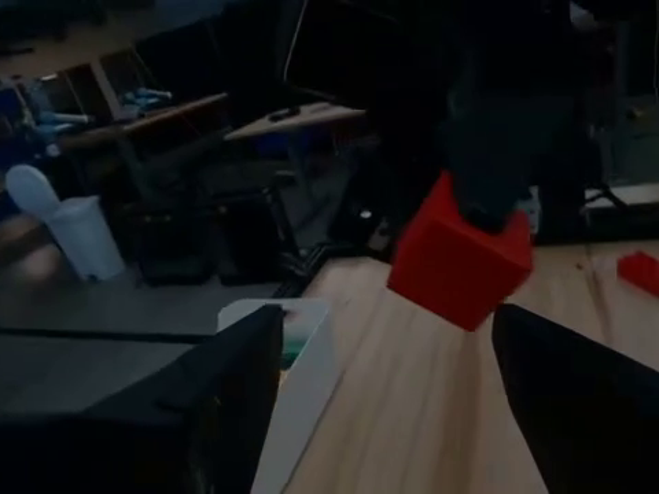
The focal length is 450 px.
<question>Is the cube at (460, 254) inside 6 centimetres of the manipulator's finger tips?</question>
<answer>yes</answer>
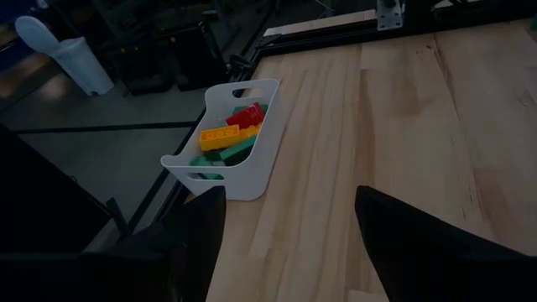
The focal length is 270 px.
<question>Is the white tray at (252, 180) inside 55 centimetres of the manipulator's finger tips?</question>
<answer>yes</answer>
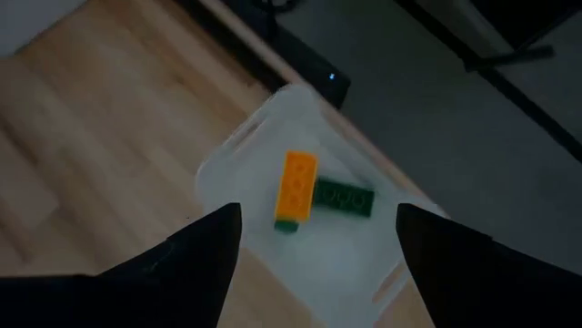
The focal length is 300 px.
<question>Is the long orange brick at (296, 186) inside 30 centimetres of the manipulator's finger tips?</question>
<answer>yes</answer>
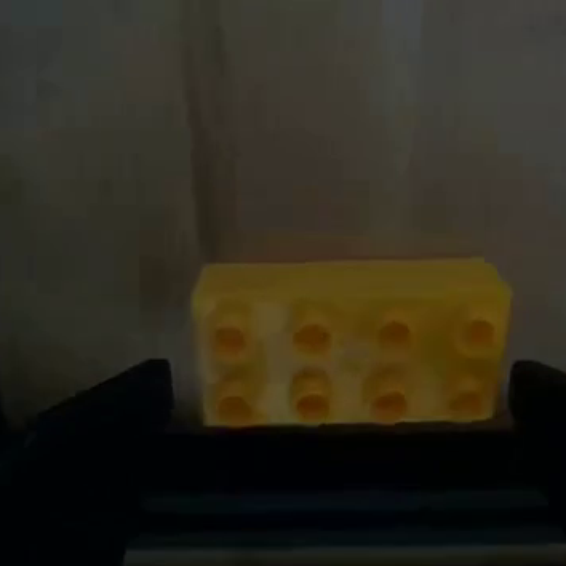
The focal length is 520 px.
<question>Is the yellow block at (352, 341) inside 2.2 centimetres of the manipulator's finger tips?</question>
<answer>yes</answer>
